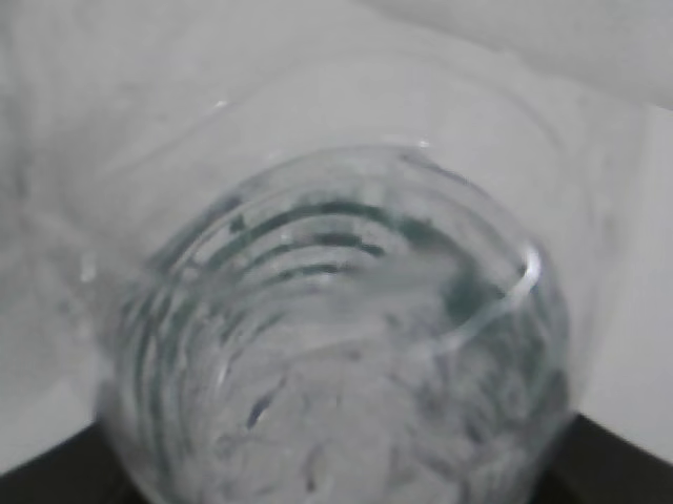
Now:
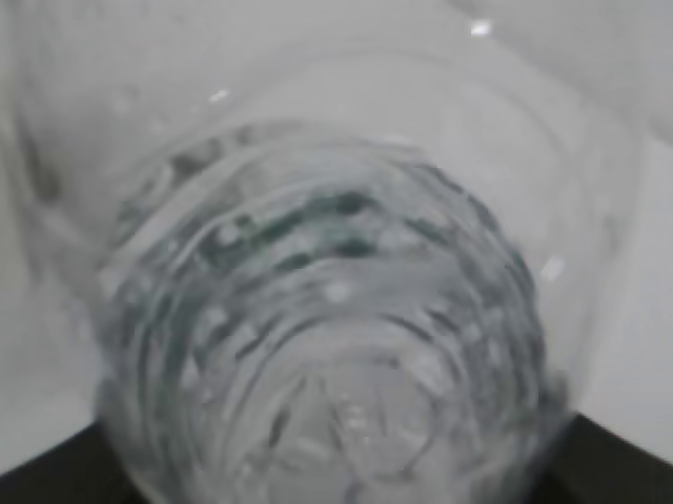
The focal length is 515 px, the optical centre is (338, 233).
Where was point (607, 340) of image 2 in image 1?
[579, 278]
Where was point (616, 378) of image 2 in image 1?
[596, 312]
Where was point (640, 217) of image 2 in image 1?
[588, 157]
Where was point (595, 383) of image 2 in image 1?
[576, 321]
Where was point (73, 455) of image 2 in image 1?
on the gripper
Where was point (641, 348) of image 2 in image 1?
[614, 278]
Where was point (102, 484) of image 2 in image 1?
on the gripper
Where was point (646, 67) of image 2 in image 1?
[559, 16]
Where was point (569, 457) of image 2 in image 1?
on the gripper
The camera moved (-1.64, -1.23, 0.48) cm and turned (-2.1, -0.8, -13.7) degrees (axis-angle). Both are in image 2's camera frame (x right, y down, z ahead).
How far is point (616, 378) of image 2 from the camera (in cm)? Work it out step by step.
In image 1: (596, 312)
Lens distortion: small
Without the rotation = (596, 312) rotated by (2.1, 0.8, 13.7) degrees = (579, 353)
Disparity in x = 579 - 616 = -37 px
Pixels from centre = 579 - 338 = 241 px
Depth = (focal length · move right - pixels from centre · move ahead) / disparity = (515 · (-1.64) - 241 · 0.48) / (-37) = (-844.6 - 115.68) / (-37) = -960.28 / (-37) = 26.0 cm
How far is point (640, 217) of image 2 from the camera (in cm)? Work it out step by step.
In image 1: (588, 157)
Lens distortion: small
Without the rotation = (588, 157) rotated by (2.1, 0.8, 13.7) degrees = (611, 200)
Disparity in x = 611 - 640 = -29 px
Pixels from centre = 611 - 338 = 273 px
Depth = (focal length · move right - pixels from centre · move ahead) / disparity = (515 · (-1.64) - 273 · 0.48) / (-29) = (-844.6 - 131.04) / (-29) = -975.64 / (-29) = 33.6 cm
